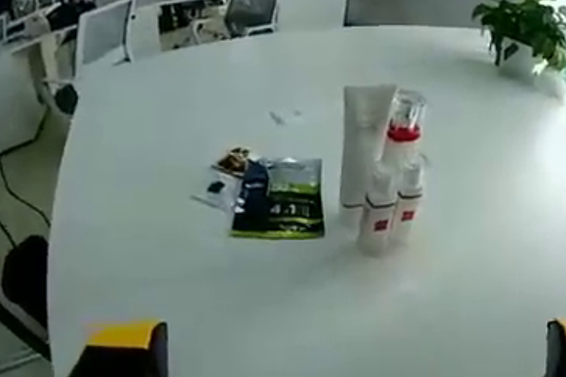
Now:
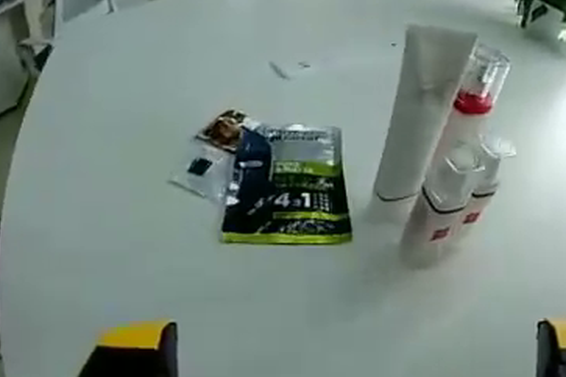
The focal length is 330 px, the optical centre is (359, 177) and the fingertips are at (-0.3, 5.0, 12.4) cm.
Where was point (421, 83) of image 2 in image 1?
[360, 123]
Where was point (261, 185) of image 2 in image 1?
[261, 200]
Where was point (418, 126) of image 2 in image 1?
[361, 153]
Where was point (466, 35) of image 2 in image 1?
[389, 86]
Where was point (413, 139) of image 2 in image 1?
[360, 162]
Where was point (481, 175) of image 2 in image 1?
[403, 180]
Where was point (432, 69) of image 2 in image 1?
[367, 112]
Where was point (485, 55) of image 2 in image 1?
[408, 99]
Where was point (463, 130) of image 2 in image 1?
[397, 152]
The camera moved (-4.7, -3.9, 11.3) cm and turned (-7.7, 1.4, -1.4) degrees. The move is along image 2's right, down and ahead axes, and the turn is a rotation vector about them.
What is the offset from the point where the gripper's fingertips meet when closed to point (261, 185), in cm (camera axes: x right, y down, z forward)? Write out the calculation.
Same point in image 1: (261, 200)
Lens distortion: small
Corrected for the turn = (261, 200) rotated by (7.7, -1.4, 1.4) degrees = (252, 153)
Parallax in y = 153 − 185 = -32 px
Pixels from centre = 153 − 177 = -24 px
Depth = (focal length × move down − pixels from centre × move ahead) / parallax = (330 × (-3.9) − (-24) × 11.3) / (-32) = (-1287 − (-271.2)) / (-32) = -1015.8 / (-32) = 31.7 cm
Right of the camera ≈ -9.7 cm
Down from the camera ≈ 0.8 cm
Offset = (right, down, depth) − fingertips = (-9.7, 0.8, 31.7) − (-0.3, 5.0, 12.4) = (-9.4, -4.2, 19.3) cm
Between the fingers? no
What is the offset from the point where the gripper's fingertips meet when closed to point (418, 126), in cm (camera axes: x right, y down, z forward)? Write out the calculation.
Same point in image 1: (361, 153)
Lens distortion: small
Corrected for the turn = (361, 153) rotated by (7.7, -1.4, 1.4) degrees = (354, 108)
Parallax in x = 354 − 418 = -64 px
Pixels from centre = 354 − 359 = -5 px
Depth = (focal length × move right − pixels from centre × move ahead) / parallax = (330 × (-4.7) − (-5) × 11.3) / (-64) = (-1551 − (-56.5)) / (-64) = -1494.5 / (-64) = 23.4 cm
Right of the camera = (x − centre x) × depth / focal length = (418 − 359) × 23.4 / 330 = 4.2 cm
Down from the camera = (y − centre y) × depth / focal length = (126 − 177) × 23.4 / 330 = -3.6 cm
Offset = (right, down, depth) − fingertips = (4.2, -3.6, 23.4) − (-0.3, 5.0, 12.4) = (4.5, -8.6, 11.0) cm
Between the fingers? no
